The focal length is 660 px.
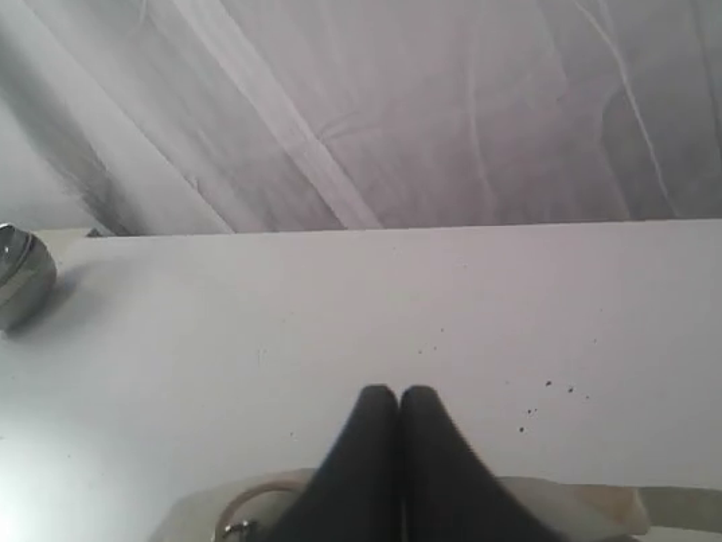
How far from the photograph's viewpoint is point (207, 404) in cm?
56.7

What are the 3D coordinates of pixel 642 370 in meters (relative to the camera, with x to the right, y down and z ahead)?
(0.166, 0.059, 0.389)

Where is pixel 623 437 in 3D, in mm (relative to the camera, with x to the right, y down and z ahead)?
(146, 93, 367)

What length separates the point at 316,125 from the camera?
70.3 centimetres

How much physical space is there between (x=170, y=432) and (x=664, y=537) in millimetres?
391

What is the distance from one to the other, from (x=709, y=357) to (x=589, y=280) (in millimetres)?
100

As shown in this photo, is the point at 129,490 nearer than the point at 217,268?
Yes

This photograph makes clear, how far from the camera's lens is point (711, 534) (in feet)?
1.023

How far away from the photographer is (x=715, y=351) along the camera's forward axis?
1.229ft

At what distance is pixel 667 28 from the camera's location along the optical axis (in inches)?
17.47

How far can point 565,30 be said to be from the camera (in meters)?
0.481

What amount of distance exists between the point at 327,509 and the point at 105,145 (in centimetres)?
96.9

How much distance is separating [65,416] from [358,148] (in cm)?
39.1

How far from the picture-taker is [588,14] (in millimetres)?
463

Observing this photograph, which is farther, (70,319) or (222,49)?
(70,319)

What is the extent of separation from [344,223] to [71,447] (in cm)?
38.6

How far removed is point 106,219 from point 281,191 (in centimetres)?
46.8

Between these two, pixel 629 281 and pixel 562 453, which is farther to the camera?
pixel 629 281

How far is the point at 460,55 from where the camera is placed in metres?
0.544

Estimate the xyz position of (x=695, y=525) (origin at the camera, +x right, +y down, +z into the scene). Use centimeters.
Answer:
(16.1, 12.2, 31.8)

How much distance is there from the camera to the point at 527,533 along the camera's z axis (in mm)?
72

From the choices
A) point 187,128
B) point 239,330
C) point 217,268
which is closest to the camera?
point 239,330

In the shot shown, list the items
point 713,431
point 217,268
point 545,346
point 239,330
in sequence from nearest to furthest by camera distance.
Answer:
point 713,431 < point 545,346 < point 239,330 < point 217,268
